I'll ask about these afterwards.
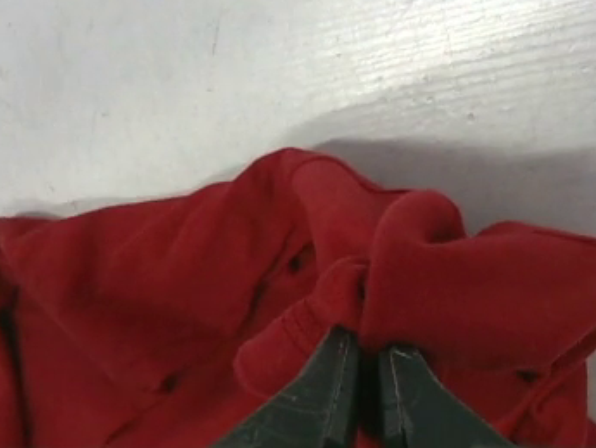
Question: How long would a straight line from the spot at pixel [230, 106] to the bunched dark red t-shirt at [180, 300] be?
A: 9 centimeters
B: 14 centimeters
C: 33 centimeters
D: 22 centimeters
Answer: A

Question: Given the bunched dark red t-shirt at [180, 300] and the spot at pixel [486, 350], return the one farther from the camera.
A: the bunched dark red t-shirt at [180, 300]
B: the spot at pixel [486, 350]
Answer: A

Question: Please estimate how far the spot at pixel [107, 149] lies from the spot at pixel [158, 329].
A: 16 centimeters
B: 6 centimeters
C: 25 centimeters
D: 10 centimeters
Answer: D

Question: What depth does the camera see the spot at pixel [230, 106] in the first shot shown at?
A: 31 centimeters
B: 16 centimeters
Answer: A

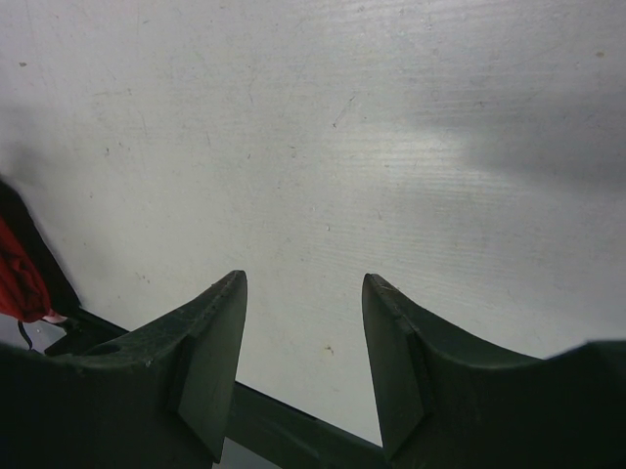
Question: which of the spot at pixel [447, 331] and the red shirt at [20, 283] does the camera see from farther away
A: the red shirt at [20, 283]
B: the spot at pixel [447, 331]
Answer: A

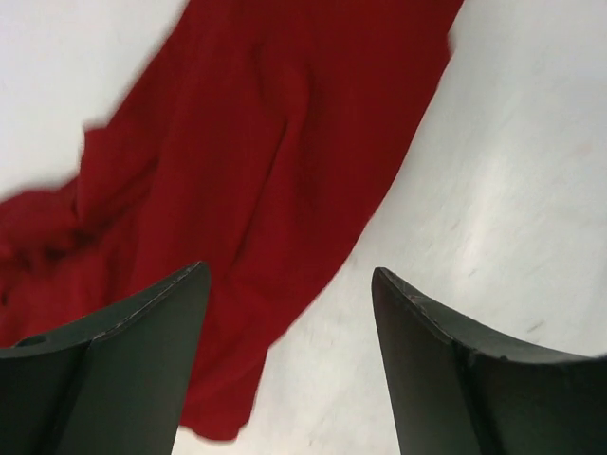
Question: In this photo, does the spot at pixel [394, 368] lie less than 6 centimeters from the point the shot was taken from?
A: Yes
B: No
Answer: B

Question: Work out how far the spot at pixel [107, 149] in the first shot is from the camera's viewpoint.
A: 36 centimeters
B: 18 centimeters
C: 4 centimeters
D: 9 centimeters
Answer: A

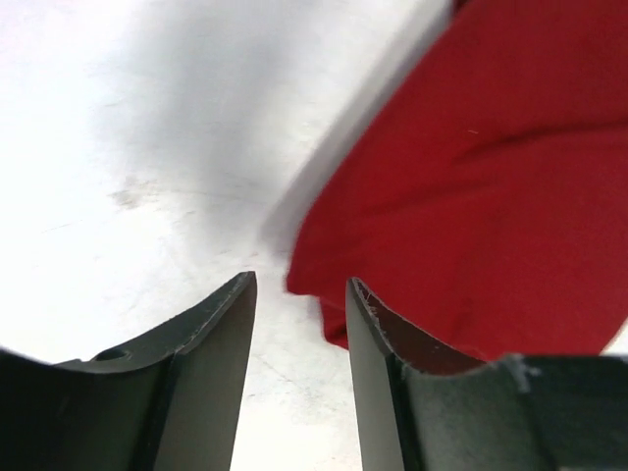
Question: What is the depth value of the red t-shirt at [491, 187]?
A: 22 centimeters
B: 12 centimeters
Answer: A

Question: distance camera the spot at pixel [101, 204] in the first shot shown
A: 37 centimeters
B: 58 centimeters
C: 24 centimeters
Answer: A

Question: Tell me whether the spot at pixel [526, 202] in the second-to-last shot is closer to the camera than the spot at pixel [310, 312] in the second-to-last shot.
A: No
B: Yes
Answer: B

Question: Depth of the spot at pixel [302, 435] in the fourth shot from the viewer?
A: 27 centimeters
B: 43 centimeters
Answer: A

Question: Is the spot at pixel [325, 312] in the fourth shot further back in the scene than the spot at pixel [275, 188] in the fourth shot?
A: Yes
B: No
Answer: A

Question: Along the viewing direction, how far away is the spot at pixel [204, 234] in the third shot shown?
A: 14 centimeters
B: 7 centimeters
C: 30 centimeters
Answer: C

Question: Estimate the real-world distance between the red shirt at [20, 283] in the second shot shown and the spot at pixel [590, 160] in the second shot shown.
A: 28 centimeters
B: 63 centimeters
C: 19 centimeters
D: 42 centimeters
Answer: B

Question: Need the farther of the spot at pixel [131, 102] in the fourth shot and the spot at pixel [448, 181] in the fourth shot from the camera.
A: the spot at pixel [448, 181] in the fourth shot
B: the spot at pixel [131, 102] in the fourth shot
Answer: A

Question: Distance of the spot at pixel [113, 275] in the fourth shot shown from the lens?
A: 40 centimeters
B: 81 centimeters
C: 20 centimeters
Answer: C

